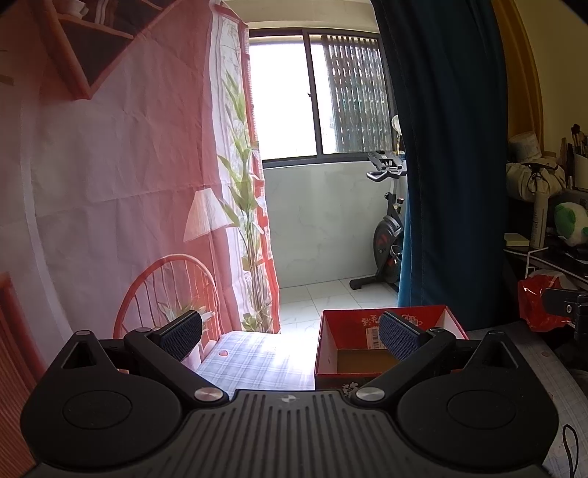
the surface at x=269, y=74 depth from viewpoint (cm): 200.3
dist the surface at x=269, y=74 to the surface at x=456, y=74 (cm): 197.3
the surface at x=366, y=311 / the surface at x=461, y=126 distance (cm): 49.3
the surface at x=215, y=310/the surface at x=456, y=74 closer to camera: surface at x=456, y=74
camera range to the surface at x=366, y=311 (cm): 61.1
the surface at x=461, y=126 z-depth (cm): 49.5
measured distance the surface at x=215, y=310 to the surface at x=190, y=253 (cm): 20.7
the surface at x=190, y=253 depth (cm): 65.3
